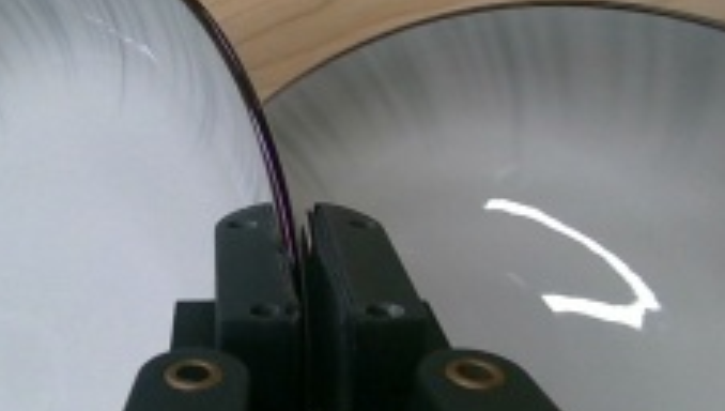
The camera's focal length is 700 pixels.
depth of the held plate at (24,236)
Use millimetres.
About 168 millimeters.

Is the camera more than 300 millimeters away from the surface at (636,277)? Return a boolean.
False

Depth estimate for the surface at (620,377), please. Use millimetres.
About 145 millimeters.

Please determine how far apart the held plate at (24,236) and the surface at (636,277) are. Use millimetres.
About 142 millimeters.

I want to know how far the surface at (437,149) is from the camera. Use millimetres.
About 167 millimeters.

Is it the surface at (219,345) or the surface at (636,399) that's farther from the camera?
The surface at (636,399).

